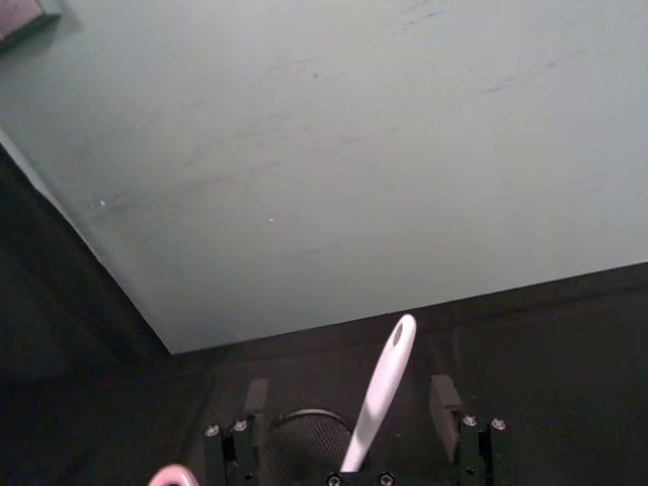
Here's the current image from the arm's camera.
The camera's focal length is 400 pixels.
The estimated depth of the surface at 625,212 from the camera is 670 mm.
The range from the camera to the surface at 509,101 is 608 mm.
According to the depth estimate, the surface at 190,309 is 921 mm from the camera.
